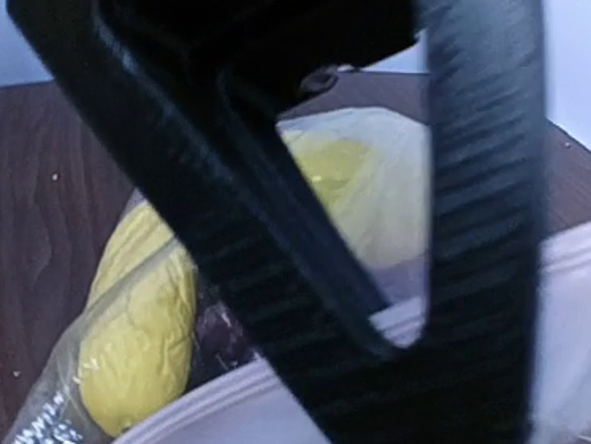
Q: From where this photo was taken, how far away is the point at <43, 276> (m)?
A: 0.299m
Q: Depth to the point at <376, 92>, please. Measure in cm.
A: 61.5cm
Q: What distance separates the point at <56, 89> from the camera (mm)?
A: 512mm
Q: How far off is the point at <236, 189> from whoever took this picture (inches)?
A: 2.0in
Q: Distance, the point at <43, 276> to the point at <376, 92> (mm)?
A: 440mm
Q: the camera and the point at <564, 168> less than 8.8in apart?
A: Nope
